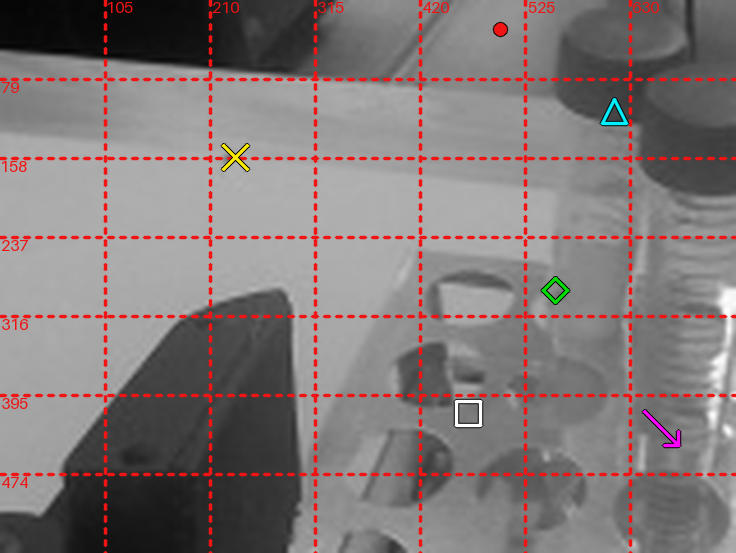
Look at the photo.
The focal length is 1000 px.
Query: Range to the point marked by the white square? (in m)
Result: 0.179 m
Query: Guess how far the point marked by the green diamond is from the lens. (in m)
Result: 0.191 m
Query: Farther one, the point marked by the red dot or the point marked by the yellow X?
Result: The point marked by the red dot
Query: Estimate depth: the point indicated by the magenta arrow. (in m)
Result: 0.164 m
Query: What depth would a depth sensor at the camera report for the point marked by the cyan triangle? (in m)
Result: 0.157 m
